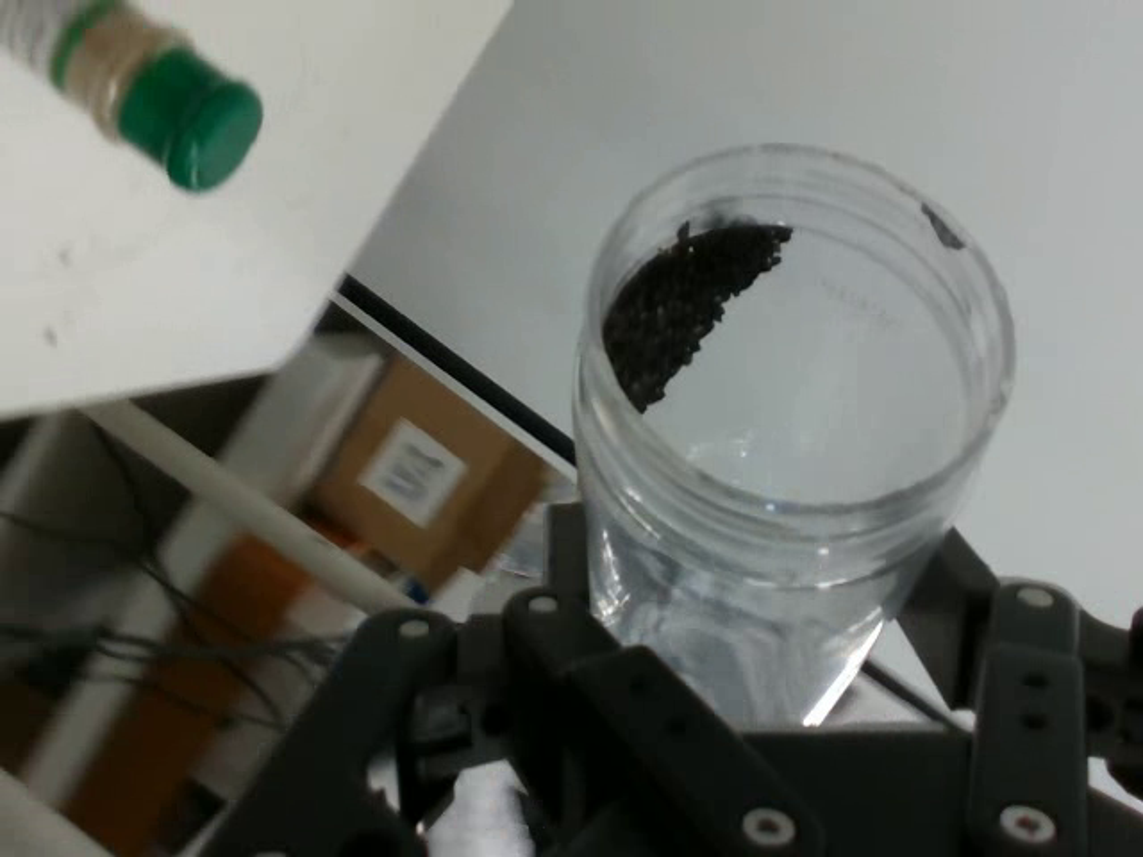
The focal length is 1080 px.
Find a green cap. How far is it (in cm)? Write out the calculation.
Pixel: (188, 116)
Edge pixels: (133, 85), (243, 155)
Apparent size = √((243 - 133)² + (155 - 85)²) = 130 px
Actual size ≈ 3.6 cm
Distance = focal length × actual size / apparent size = 1080 × 3.6 / 130 = 29.9 cm
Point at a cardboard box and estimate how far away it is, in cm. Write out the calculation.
Pixel: (431, 482)
Edge pixels: (352, 427), (506, 538)
Apparent size = √((506 - 352)² + (538 - 427)²) = 190 px
Actual size ≈ 23.2 cm
Distance = focal length × actual size / apparent size = 1080 × 23.2 / 190 = 131.9 cm
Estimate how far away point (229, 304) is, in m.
0.634
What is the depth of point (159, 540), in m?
1.352
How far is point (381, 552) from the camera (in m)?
1.347
